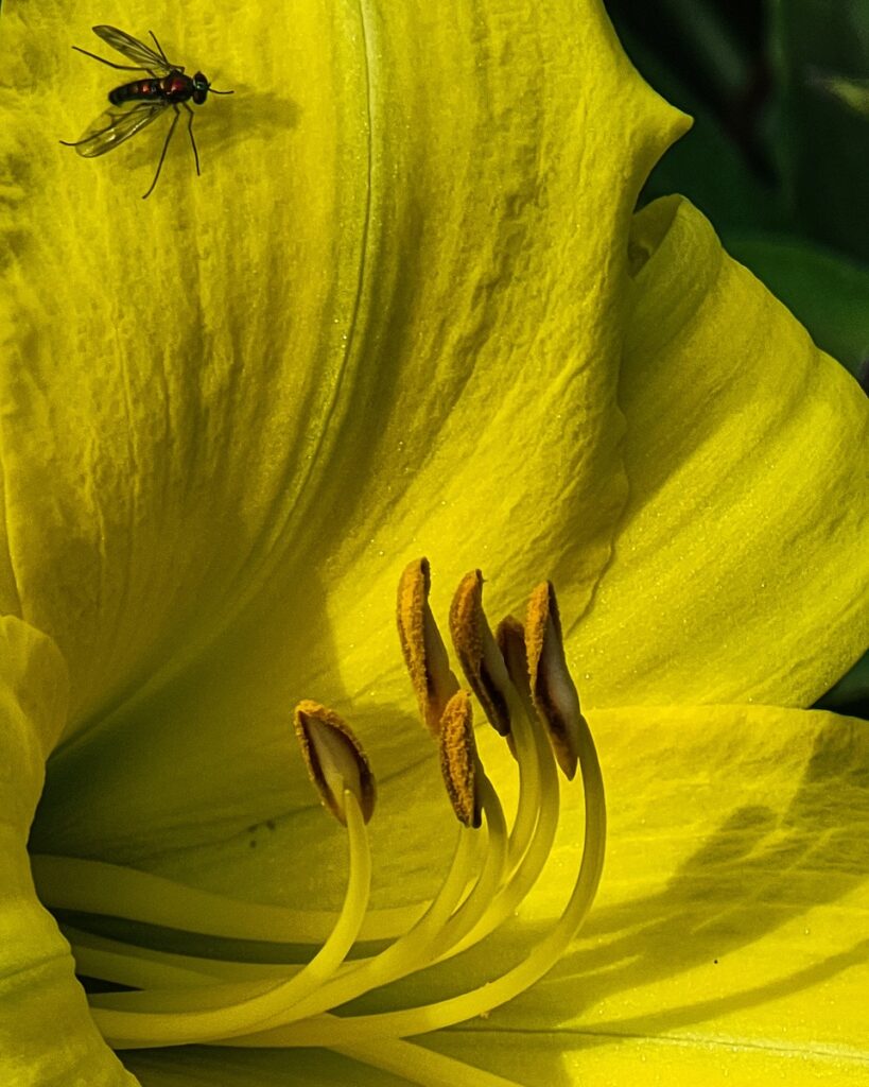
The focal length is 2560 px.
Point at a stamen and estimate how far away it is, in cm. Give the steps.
Position in the image: (240, 1000)
Edges: (115, 1048), (368, 890)
Apparent size = √((368 − 115)² + (1048 − 890)²) = 298 px
True size ≈ 1.4 cm
Depth = focal length × true size ÷ apparent size = 2560 × 1.4 ÷ 298 = 12.0 cm
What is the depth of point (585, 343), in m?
0.127
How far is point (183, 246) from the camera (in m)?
0.118
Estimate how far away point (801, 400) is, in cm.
13.5
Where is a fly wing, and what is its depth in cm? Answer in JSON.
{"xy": [117, 127], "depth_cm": 11.6}
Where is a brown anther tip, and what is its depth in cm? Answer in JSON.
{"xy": [553, 677], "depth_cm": 12.1}
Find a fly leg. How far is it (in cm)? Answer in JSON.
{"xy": [164, 151], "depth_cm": 11.8}
